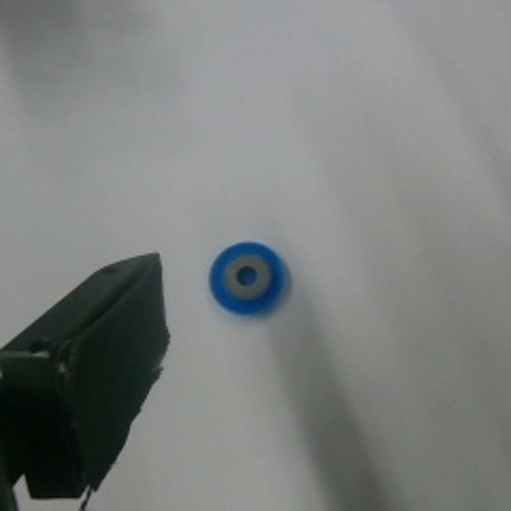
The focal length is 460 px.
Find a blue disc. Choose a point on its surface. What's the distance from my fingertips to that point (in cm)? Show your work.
Where the fingertips would meet: pixel (344, 281), depth ≈ 11.2 cm
Blue disc: pixel (248, 277), depth ≈ 18.0 cm
Forward = object depth − fingertip depth = 18.0 − 11.2 = 6.8 cm
Right of the fingertips ≈ -3.2 cm
Down from the fingertips ≈ 0.2 cm
Total distance = √(forward² + right² + down²) = √(6.8² + (-3.2)² + 0.2²) = 7.5 cm
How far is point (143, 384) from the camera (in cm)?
8.5
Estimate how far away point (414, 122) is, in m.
0.21
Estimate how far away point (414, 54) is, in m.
0.22
